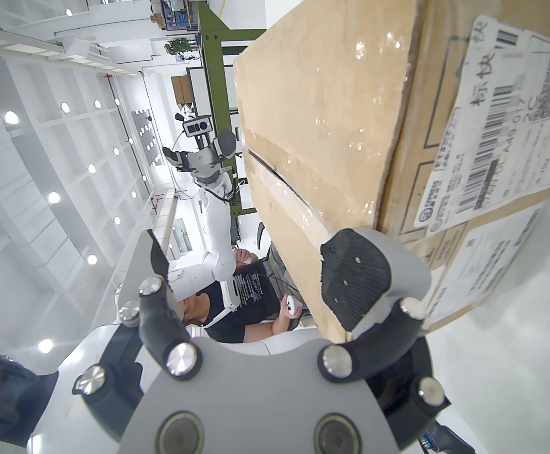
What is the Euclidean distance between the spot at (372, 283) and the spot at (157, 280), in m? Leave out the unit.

0.083

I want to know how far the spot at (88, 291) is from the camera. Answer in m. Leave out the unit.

4.162

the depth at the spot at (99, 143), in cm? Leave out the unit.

526.0

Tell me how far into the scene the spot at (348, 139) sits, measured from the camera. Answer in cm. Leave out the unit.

8.9

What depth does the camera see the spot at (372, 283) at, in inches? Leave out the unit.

3.0

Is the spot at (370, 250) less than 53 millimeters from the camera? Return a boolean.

false

